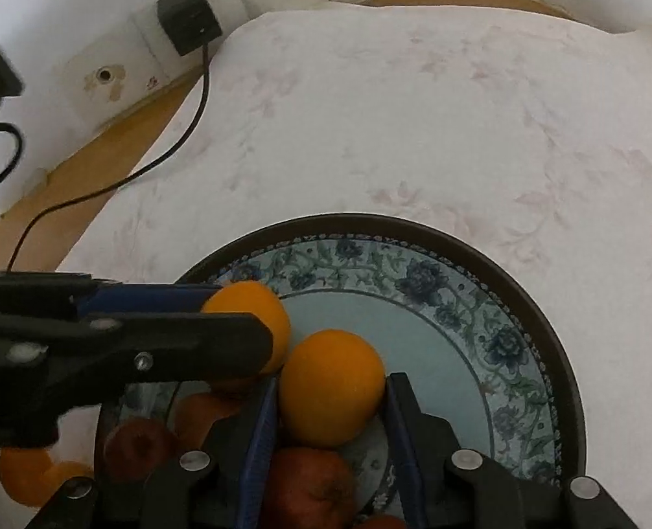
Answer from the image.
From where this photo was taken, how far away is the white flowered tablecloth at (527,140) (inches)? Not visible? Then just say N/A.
6.9 inches.
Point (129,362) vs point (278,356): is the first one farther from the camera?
Nope.
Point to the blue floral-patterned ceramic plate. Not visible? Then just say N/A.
(495,327)
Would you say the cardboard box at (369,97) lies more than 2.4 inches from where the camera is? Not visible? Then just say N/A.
N/A
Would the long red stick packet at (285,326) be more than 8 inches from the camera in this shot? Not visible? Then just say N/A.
N/A
